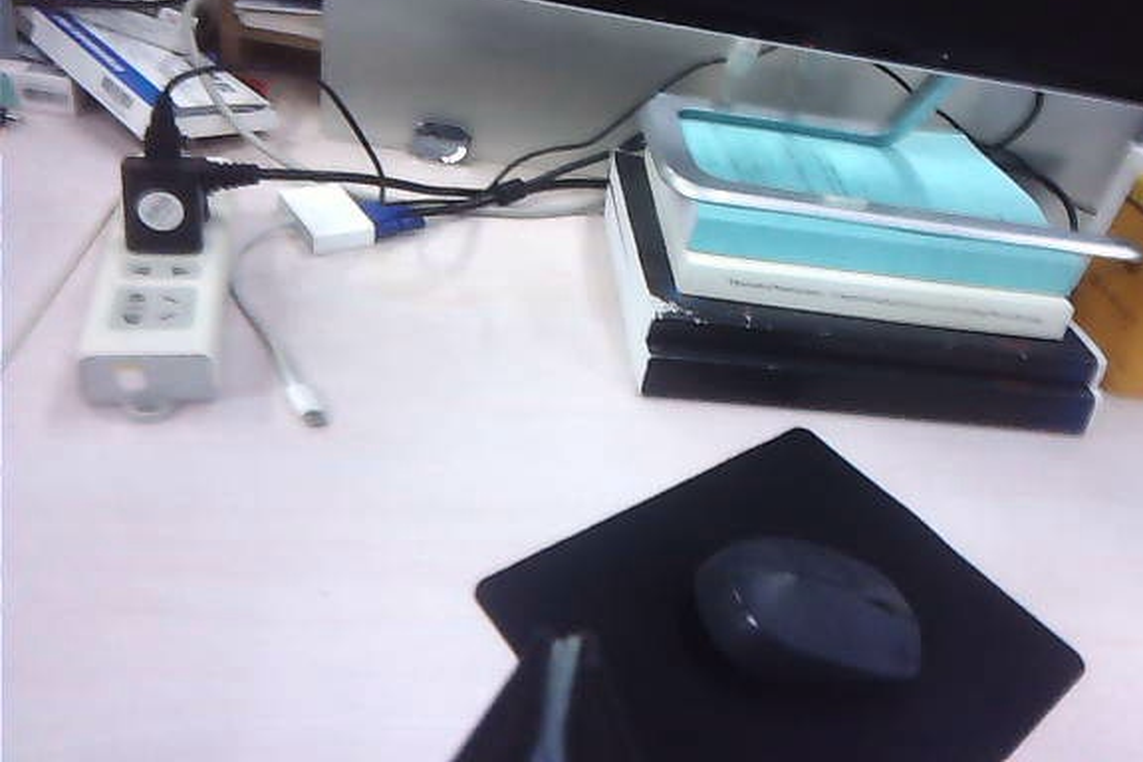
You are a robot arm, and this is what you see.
Q: Looking at the mouse at pixel (806, 608), how wide is it? Report lengths in centimeters. Format: JSON
A: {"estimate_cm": 5.9}
Q: depth from camera for the mouse at pixel (806, 608)
Report lengths in centimeters. Format: JSON
A: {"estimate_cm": 36.0}
